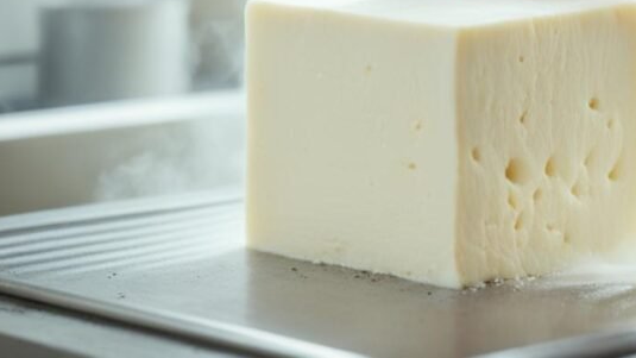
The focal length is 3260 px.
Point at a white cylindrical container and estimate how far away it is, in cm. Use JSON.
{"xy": [112, 46], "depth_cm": 197.5}
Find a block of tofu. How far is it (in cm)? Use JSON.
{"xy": [447, 127], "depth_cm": 145.7}
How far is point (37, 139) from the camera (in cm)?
171.3
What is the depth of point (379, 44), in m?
1.479
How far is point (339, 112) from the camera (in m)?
1.500
